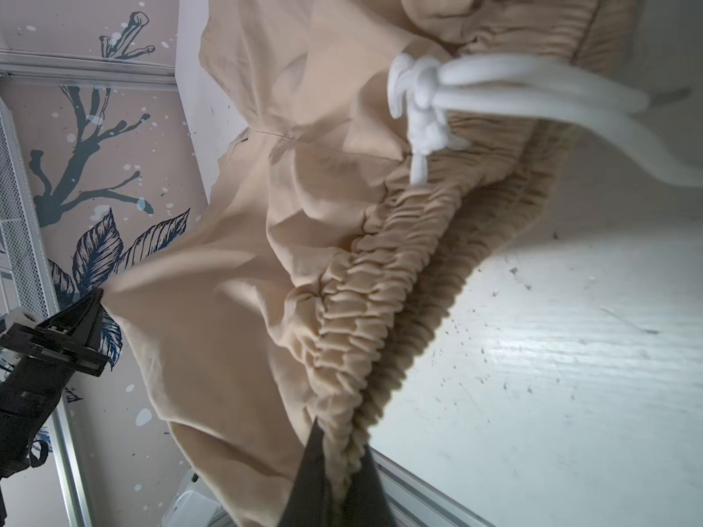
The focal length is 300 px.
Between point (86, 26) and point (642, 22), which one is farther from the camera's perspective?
point (86, 26)

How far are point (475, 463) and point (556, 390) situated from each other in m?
0.089

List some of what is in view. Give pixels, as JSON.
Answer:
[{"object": "knotted white drawstring", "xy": [419, 104]}, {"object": "beige shorts", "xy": [237, 273]}]

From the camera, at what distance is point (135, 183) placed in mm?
684

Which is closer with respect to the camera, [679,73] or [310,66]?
[679,73]

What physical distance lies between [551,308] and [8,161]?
2.867 ft

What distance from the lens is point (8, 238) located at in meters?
0.533

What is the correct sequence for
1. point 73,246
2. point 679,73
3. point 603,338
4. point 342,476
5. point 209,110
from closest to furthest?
1. point 342,476
2. point 679,73
3. point 603,338
4. point 209,110
5. point 73,246

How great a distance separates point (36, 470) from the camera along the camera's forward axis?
54.4cm

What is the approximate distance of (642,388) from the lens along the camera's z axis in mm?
126

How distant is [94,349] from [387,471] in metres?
0.405

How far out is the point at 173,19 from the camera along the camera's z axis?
60.6 centimetres

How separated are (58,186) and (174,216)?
22.6 centimetres

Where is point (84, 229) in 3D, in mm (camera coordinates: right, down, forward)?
(-594, -72, 624)

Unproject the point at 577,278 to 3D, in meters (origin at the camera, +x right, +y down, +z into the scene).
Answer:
(0.099, 0.006, 0.135)

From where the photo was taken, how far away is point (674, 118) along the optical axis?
4.01 inches

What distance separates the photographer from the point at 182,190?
2.426 feet

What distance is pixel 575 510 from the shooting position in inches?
6.29
